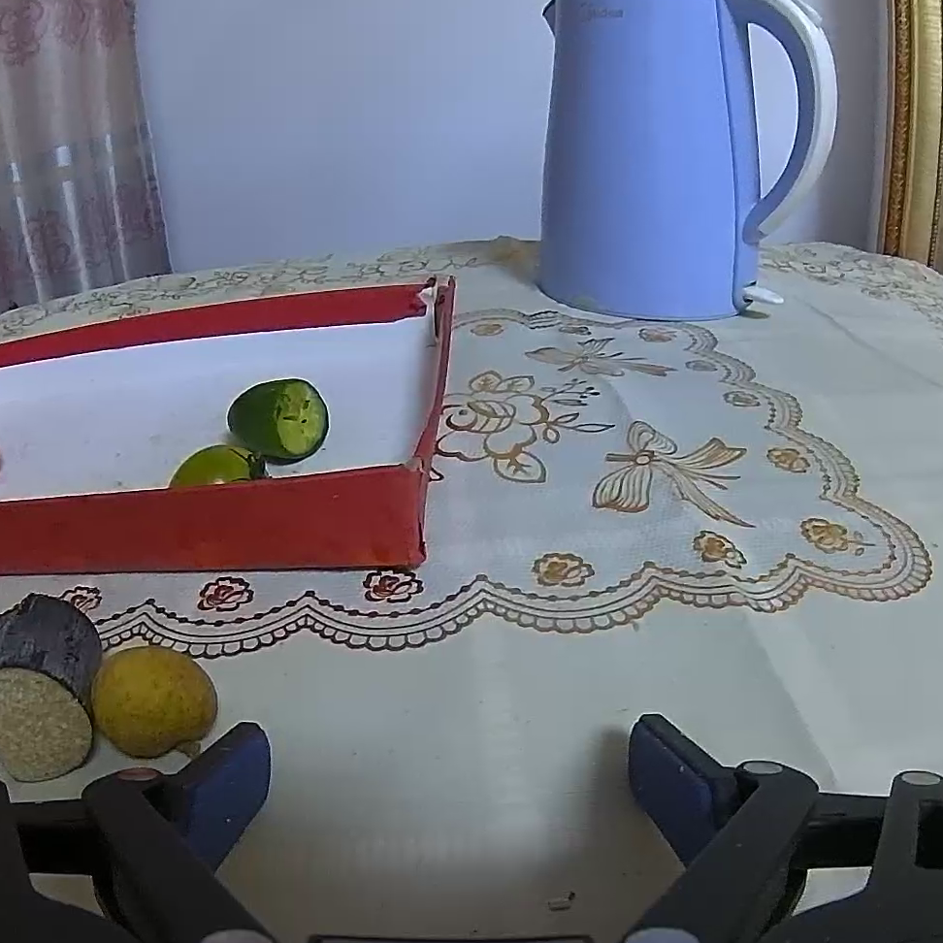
**Which way, left or right, should the green fruit at 281,416 be dragged across the image to reach the blue kettle?**
right

**Tell me: is the red box at 98,404 closer to or farther from the camera than the yellowish fruit at 152,701?**
farther

**is the green fruit at 281,416 too wide for a gripper opening of 2 centimetres?**
Yes

**Moving the blue kettle horizontally to reach the yellowish fruit at 152,701: right or left?**
left

